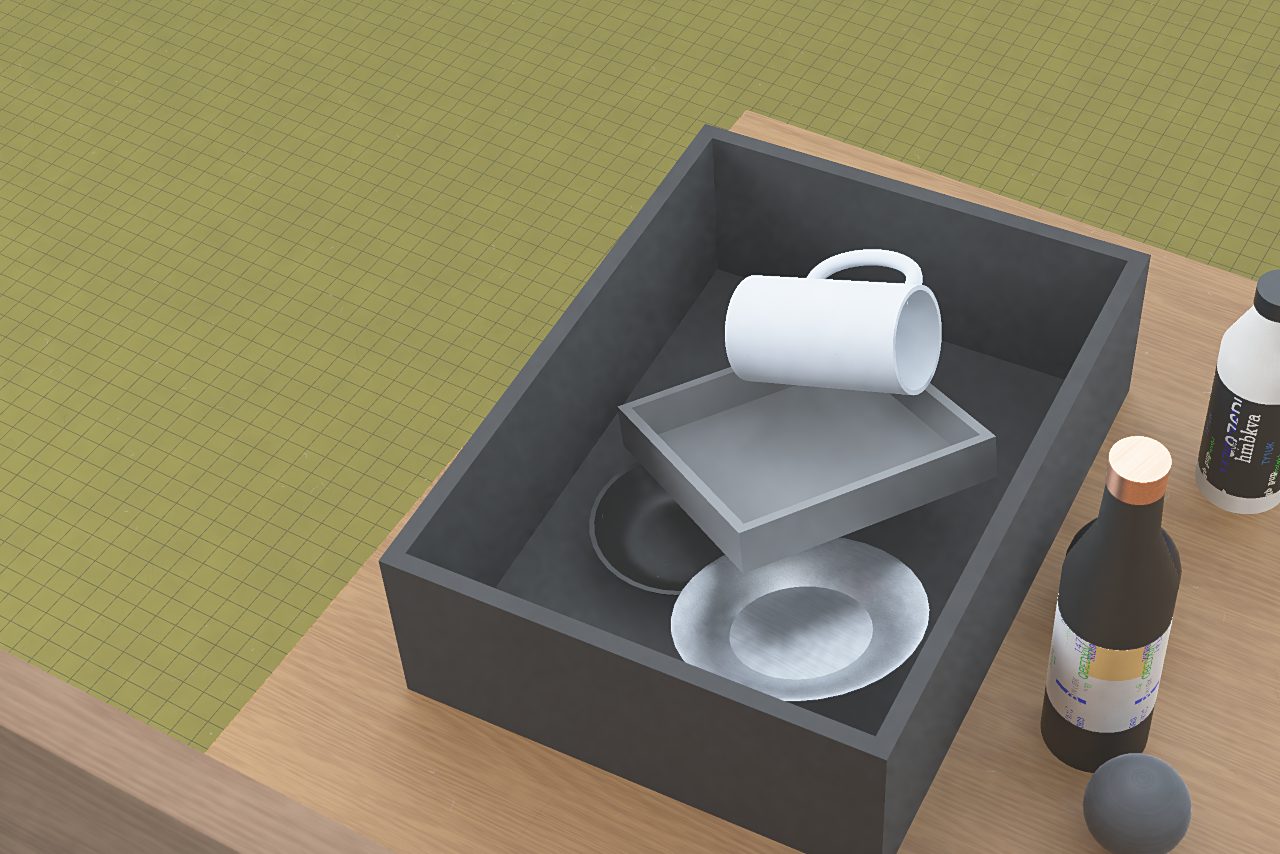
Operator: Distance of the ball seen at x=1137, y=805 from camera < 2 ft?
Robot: Nope
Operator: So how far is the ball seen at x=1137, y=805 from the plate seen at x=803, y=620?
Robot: About 0.7 ft.
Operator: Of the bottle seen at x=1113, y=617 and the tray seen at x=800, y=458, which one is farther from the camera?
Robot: The tray lies farther out.
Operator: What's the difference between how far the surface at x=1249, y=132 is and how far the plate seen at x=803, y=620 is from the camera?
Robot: The surface at x=1249, y=132 sits 4.0 ft further back.
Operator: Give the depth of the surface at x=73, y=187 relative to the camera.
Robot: Depth: 8.3 ft.
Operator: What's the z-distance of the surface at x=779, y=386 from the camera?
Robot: That's 4.6 ft.
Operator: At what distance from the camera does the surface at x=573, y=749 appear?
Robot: Approximately 4.1 ft.
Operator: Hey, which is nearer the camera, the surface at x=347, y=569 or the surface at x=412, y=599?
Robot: Closer: the surface at x=412, y=599
